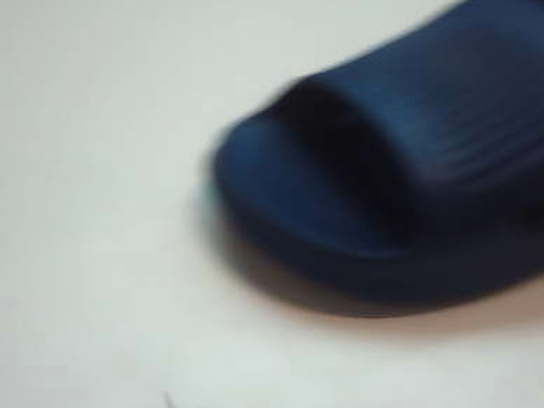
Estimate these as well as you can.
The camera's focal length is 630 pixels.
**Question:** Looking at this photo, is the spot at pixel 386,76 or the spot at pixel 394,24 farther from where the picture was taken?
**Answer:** the spot at pixel 394,24

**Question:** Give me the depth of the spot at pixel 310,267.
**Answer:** 22.3 cm

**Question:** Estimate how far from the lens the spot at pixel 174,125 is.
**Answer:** 31.3 cm

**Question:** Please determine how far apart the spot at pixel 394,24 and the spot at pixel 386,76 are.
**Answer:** 16.1 cm

